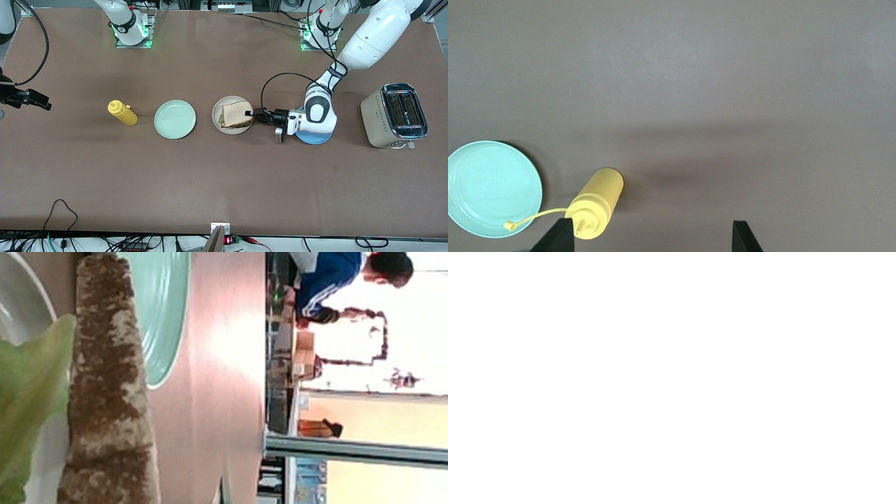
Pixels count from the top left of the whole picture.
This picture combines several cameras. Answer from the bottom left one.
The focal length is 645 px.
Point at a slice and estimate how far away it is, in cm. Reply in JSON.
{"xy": [110, 430], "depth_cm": 13.7}
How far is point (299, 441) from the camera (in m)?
1.575
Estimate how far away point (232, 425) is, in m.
1.078
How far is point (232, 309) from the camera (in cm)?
103.5
